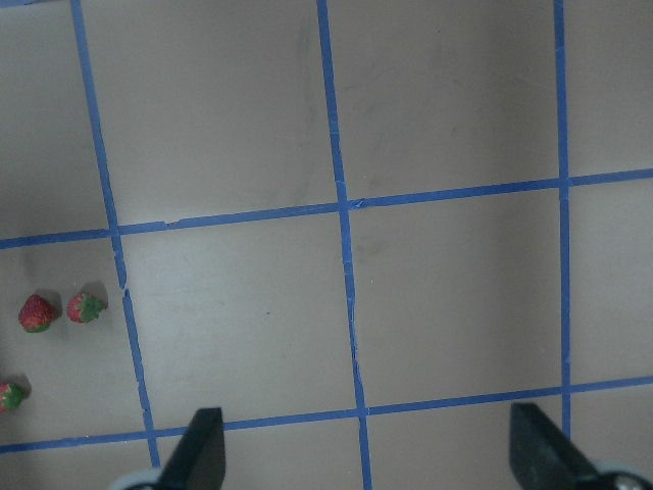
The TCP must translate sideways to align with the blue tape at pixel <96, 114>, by 251 millimetres left.
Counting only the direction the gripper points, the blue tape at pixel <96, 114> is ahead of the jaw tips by 336 millimetres.
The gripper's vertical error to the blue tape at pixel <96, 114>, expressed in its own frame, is 157 millimetres up.
